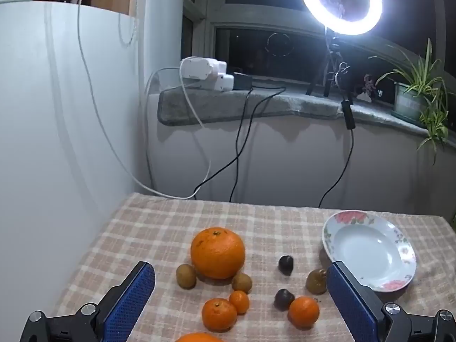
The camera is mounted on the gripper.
Q: Would the test x > width / 2 evaluate to true for the empty flowered plate at 367,249?
A: Yes.
Q: If you covered the half of the photo that does show the part of the empty flowered plate at 367,249, which half would stay visible, right or left?
A: Left.
